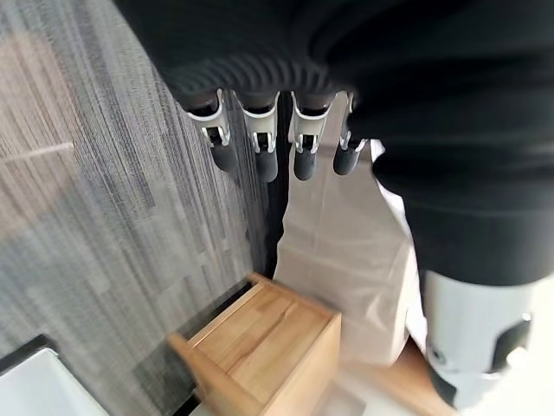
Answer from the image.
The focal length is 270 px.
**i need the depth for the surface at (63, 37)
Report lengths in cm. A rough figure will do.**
45 centimetres

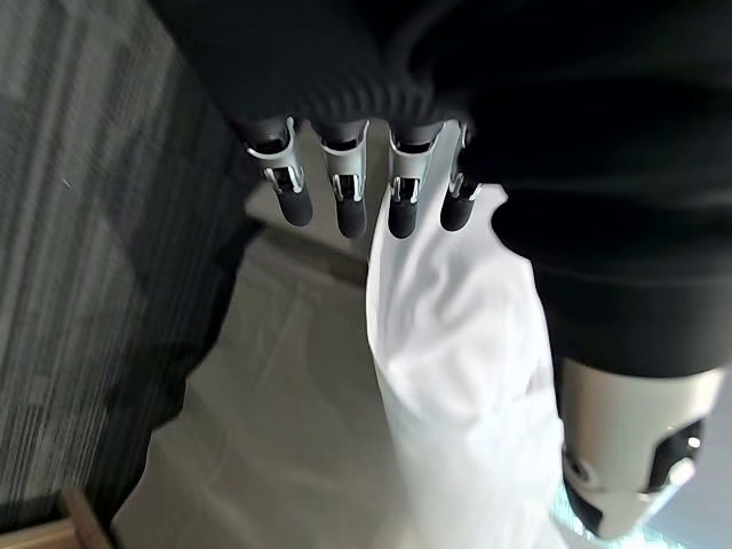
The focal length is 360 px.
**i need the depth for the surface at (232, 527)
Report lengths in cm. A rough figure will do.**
44 centimetres

